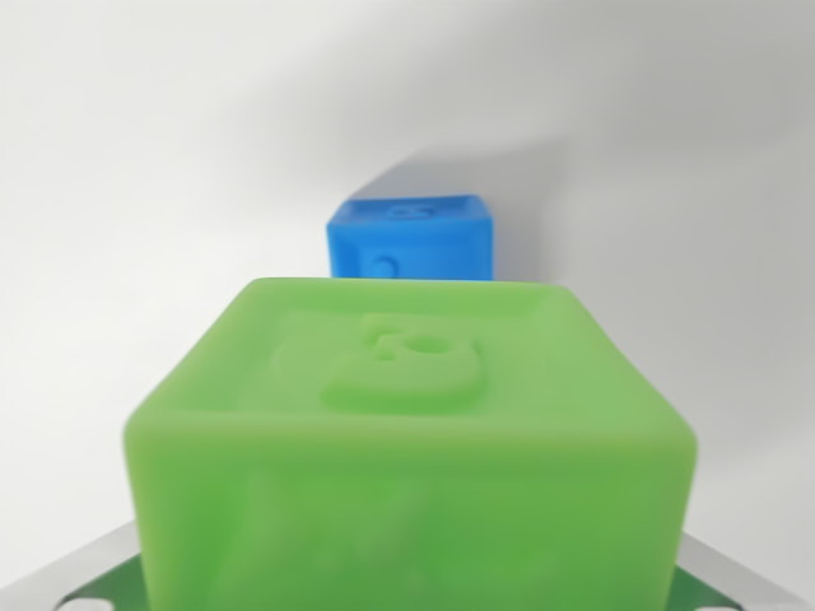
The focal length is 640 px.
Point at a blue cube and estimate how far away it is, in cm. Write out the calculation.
Position in the image: (431, 238)
Opposite edges: (329, 237), (492, 237)
Apparent span = 492 − 329 = 163 px
Real span ≈ 5.3 cm
Depth = focal length × real span / apparent span = 640 × 5.3 / 163 = 20.8 cm
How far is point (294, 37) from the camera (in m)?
0.238
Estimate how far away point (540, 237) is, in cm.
25.7
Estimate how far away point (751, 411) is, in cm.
27.8
